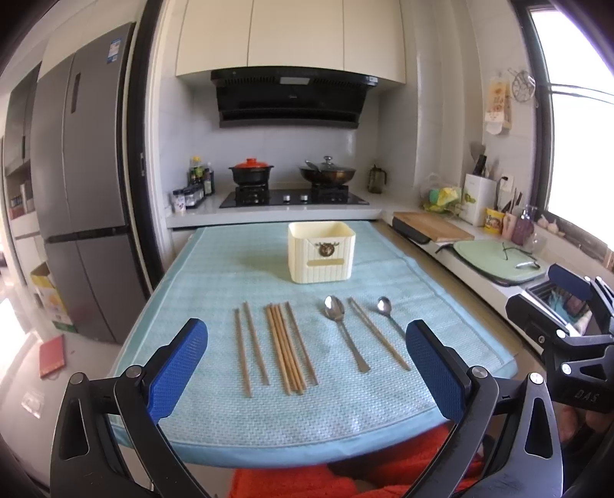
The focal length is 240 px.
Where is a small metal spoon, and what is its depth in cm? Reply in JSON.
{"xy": [384, 307], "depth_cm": 48.9}
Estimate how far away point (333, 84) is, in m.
1.071
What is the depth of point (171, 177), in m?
0.994
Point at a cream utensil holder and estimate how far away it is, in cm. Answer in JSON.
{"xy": [321, 248], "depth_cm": 56.3}
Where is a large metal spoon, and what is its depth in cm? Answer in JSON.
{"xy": [333, 307], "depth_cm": 48.7}
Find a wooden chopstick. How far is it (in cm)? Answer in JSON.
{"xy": [378, 334], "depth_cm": 43.1}
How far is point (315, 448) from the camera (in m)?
0.233
